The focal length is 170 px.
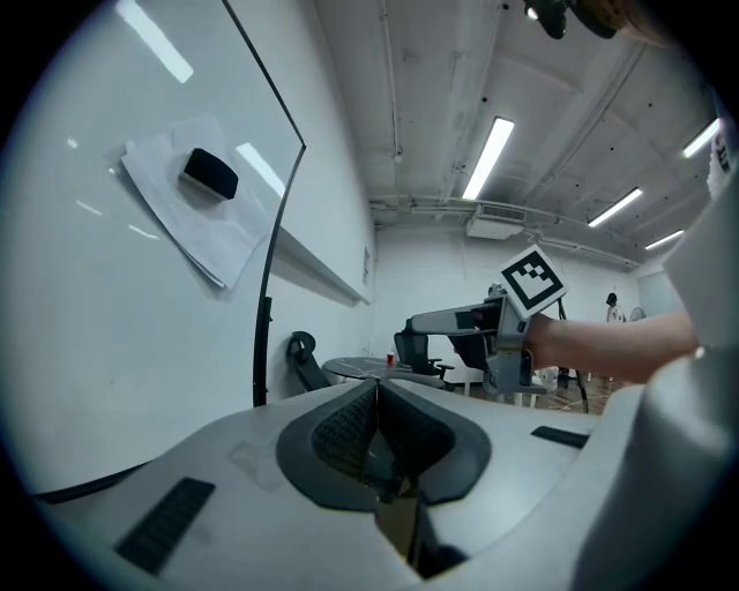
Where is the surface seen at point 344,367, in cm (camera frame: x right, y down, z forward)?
(-23.9, 60.2, 140.2)

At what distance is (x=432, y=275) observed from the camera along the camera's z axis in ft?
10.247

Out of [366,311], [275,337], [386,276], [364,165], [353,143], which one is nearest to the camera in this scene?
[275,337]

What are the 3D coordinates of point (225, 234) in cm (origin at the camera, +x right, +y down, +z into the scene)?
(-29.2, -12.2, 27.5)

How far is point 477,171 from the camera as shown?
1.561 m

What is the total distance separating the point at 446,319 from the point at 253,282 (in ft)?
1.372

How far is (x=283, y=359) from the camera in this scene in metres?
0.931

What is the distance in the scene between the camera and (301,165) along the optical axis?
0.734 m

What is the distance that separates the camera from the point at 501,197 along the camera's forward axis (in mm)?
2438

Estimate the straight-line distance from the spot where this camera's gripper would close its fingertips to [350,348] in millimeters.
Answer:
2333

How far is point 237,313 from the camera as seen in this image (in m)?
0.326

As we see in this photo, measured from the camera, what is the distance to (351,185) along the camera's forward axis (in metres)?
1.618

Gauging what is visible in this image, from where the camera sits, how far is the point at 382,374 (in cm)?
125.2

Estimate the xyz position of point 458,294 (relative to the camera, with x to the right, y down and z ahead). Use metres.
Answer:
(1.565, -0.027, 2.998)

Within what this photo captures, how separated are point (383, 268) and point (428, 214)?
54.06 inches

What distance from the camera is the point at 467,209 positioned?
104.21 inches

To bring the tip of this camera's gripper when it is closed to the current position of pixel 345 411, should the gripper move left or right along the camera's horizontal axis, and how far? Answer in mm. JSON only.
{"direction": "left", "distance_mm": 21}

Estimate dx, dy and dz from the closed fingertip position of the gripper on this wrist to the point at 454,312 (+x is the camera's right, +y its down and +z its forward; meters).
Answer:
(0.086, -0.035, 0.082)

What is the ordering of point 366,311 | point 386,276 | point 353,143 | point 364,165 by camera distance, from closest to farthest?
point 353,143 < point 364,165 < point 366,311 < point 386,276

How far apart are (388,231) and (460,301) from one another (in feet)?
6.358

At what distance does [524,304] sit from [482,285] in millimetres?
3402

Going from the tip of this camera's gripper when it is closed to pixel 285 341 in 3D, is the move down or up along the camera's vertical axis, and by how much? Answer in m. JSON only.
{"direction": "down", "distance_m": 0.213}

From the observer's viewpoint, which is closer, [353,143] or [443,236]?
[353,143]

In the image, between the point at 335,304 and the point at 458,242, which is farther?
the point at 458,242

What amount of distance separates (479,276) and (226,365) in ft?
11.853

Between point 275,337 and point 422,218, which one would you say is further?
point 422,218

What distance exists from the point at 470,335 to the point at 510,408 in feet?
0.451
